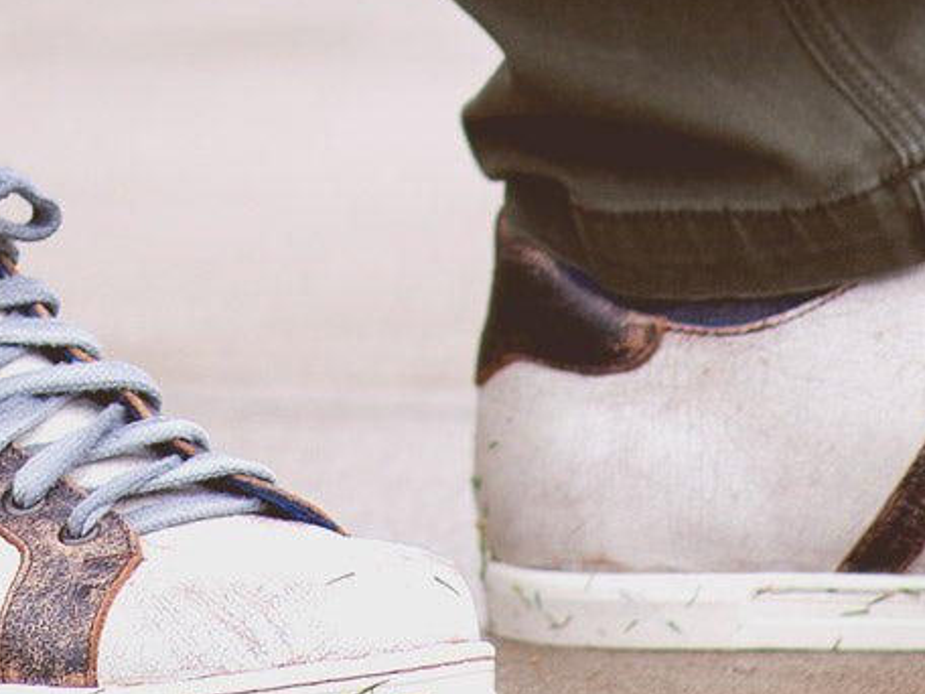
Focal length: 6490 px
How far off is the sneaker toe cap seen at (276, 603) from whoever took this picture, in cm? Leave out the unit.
144.3
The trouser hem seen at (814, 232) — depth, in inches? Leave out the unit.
60.6
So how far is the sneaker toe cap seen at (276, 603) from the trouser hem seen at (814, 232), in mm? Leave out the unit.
172
